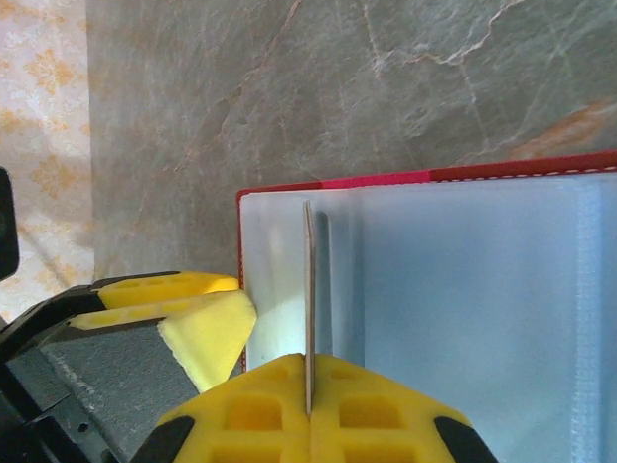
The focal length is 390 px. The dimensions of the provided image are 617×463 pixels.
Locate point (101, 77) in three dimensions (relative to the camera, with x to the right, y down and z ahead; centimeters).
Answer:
(-22.2, -16.5, 41.4)

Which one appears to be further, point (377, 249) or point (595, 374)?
point (377, 249)

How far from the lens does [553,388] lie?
2.81 inches

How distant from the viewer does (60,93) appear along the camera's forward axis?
0.533 metres

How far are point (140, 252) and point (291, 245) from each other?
0.779 feet

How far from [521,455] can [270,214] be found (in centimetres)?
10.2

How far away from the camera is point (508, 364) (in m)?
0.078

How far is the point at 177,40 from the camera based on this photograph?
23.7cm

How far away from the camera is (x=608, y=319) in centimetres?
6.5

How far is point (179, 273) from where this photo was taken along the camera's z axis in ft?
0.623

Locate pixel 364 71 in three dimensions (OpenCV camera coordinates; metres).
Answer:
(0.017, -0.049, 0.117)

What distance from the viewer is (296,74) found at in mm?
144

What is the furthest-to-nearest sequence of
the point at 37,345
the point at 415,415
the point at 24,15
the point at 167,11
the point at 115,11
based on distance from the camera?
1. the point at 24,15
2. the point at 115,11
3. the point at 167,11
4. the point at 37,345
5. the point at 415,415

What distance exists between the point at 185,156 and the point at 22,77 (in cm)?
43.2

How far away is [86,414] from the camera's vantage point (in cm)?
12.5

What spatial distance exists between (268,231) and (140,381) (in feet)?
0.217

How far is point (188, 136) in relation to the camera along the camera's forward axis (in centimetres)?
23.0

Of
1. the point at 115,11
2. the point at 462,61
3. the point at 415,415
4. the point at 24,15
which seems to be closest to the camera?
the point at 415,415

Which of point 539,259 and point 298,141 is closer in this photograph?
point 539,259

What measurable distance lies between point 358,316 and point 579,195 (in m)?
0.064

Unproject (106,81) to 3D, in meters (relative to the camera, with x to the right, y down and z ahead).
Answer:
(-0.208, -0.154, 0.398)

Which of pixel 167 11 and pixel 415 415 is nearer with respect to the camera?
pixel 415 415

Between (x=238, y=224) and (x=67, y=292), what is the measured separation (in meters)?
0.084
